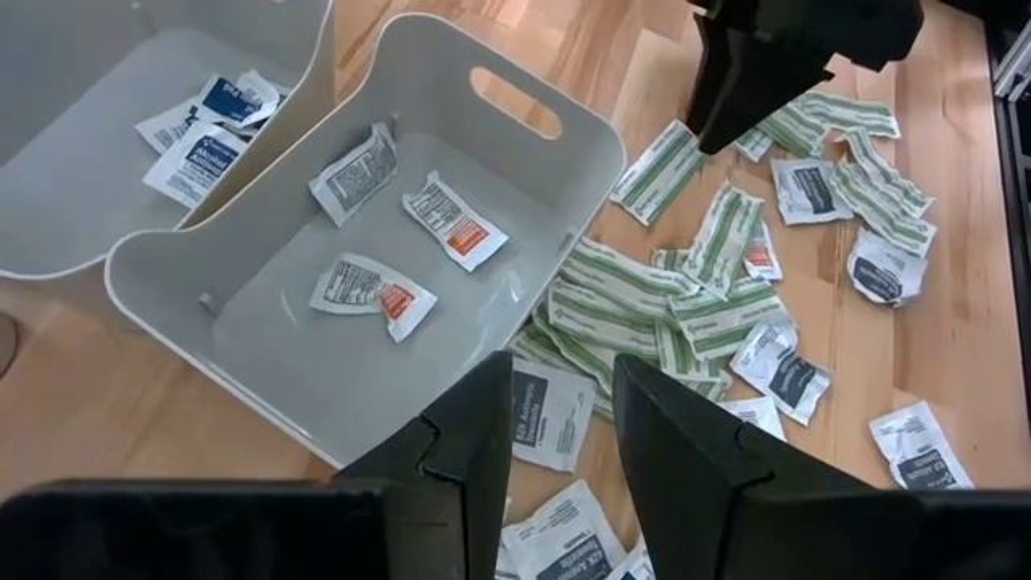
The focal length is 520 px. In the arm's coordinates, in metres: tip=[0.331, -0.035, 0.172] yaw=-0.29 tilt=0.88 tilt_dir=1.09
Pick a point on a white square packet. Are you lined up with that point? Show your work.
White square packet: at (548, 414)
Spot straight below the gripper: (466, 497)
Error right in the image: about 0.040 m
Error up in the image: about 0.041 m
Image right, in the arm's axes = (cos(yaw), sin(yaw)) = (cos(-0.29), sin(-0.29)) = (0.958, -0.286)
Image up, in the arm's axes = (-sin(yaw), cos(yaw)) = (0.286, 0.958)
Move = error right * image right + error up * image up = 0.040 * (0.958, -0.286) + 0.041 * (0.286, 0.958) = (0.050, 0.028) m
Target = tip + move = (0.331, -0.035) + (0.050, 0.028) = (0.381, -0.007) m
Length of the move = sqrt(0.050^2 + 0.028^2) = 0.057 m
Lined up (within 0.02 m)? 0.057 >= 0.02, so no
